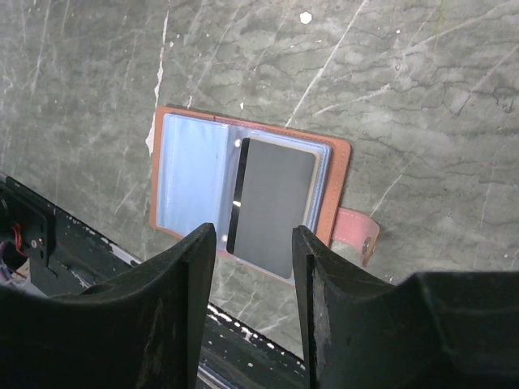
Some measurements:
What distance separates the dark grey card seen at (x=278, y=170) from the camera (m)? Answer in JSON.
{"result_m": 0.207}

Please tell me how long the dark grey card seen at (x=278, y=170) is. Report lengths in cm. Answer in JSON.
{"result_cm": 8.5}

